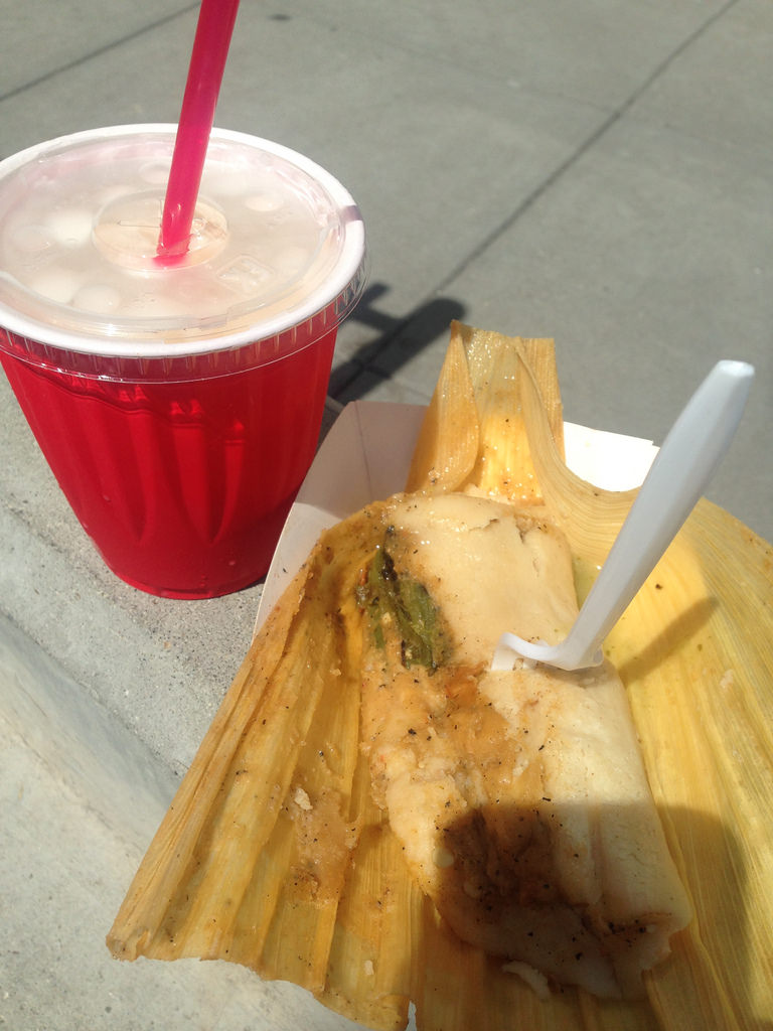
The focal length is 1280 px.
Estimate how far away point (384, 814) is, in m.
0.381
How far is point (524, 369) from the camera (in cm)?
45.0
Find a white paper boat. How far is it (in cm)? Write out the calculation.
Position in the image: (385, 466)
Endpoints: (296, 500), (648, 441)
Apparent span = √((648 − 296)² + (500 − 441)²) = 357 px
Actual span ≈ 12.6 cm
Distance = focal length × actual span ÷ apparent span = 1280 × 12.6 ÷ 357 = 45.2 cm
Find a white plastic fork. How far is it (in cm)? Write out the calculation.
Position in the image: (649, 518)
Endpoints: (554, 663), (752, 366)
Apparent span = √((752 − 554)² + (663 − 366)²) = 357 px
Actual span ≈ 8.4 cm
Distance = focal length × actual span ÷ apparent span = 1280 × 8.4 ÷ 357 = 30.1 cm
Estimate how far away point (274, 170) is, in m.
0.441
